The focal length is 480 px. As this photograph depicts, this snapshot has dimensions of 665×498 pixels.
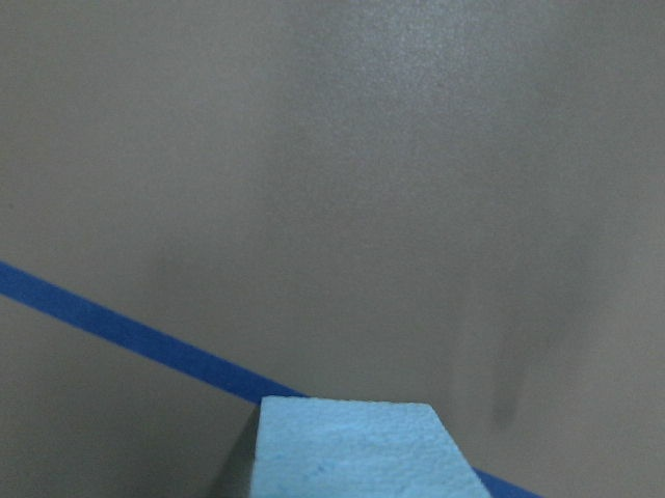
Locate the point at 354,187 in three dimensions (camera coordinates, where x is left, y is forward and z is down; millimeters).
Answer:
(-8, 164, -21)

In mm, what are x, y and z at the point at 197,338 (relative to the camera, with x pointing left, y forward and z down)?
(46, 164, 31)

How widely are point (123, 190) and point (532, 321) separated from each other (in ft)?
0.49

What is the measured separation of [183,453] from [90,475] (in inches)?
1.26

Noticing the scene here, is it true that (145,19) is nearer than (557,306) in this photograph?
Yes

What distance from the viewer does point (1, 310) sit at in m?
0.16

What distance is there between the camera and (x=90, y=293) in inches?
6.27

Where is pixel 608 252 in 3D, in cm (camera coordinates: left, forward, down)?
(-10.0, 17.4, 0.2)

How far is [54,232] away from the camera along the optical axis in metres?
0.16

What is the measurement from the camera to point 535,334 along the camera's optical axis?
0.17 m

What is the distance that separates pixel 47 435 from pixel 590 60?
228 millimetres

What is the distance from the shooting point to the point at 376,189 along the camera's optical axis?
0.17 meters

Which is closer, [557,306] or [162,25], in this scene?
[162,25]

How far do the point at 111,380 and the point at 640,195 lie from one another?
0.20m

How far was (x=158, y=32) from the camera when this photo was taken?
15.4 centimetres

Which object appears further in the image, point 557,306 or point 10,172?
point 557,306

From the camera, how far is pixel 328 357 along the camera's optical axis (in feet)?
0.55

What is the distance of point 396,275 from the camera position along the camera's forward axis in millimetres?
168

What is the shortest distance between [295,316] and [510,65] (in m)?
0.11

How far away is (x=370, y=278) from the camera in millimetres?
167

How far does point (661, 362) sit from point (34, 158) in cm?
23.3
